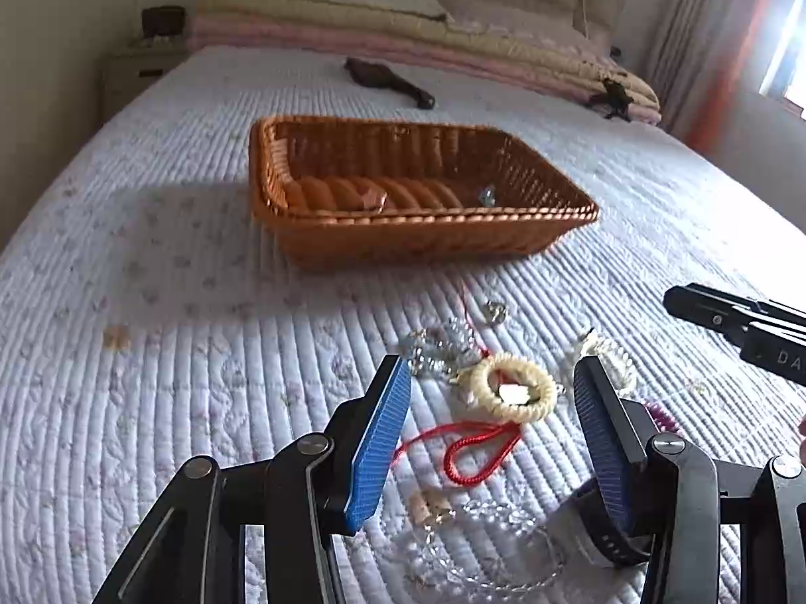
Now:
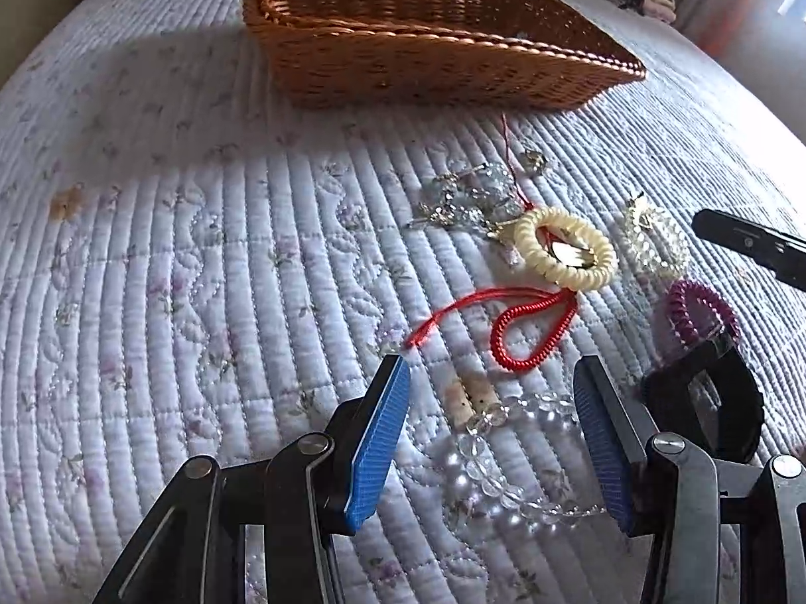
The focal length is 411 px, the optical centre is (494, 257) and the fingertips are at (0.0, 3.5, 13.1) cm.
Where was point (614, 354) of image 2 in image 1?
[553, 470]
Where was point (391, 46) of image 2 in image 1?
[368, 230]
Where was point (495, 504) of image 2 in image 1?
[443, 579]
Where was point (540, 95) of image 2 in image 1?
[504, 246]
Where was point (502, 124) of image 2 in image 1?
[470, 277]
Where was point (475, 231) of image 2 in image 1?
[440, 377]
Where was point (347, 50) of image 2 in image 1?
[334, 234]
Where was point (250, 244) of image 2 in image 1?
[267, 388]
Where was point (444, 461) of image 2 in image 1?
[406, 547]
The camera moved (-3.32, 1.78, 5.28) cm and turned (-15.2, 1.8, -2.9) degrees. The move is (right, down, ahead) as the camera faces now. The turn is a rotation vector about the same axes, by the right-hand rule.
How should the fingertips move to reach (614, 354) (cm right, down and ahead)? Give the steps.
Same point in image 1: (553, 470)
Lens distortion: large, but it mostly cancels out here
Corrected for the turn = (553, 470) rotated by (15.2, -1.8, 2.9) degrees = (528, 347)
Disparity in x = 528 - 614 = -86 px
Pixels from centre = 528 - 494 = 34 px
Depth = (focal length * move right - pixels from centre * move ahead) / disparity = (411 * (-3.32) - 34 * 5.28) / (-86) = (-1364.52 - 179.52) / (-86) = -1544.04 / (-86) = 18.0 cm
Right of the camera ≈ 5.5 cm
Down from the camera ≈ 4.4 cm
From the fingertips = (right, down, depth) - fingertips = (5.5, 4.4, 18.0) - (0.0, 3.5, 13.1) = (5.5, 0.9, 4.9) cm
Between the fingers? no
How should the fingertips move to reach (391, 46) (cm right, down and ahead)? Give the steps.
Same point in image 1: (368, 230)
Lens distortion: too large to triangulate
Depth ≈ 17.2 cm
Right of the camera ≈ -4.9 cm
Down from the camera ≈ -10.0 cm
From the fingertips = (right, down, depth) - fingertips = (-4.9, -10.0, 17.2) - (0.0, 3.5, 13.1) = (-4.9, -13.5, 4.1) cm
Between the fingers? no
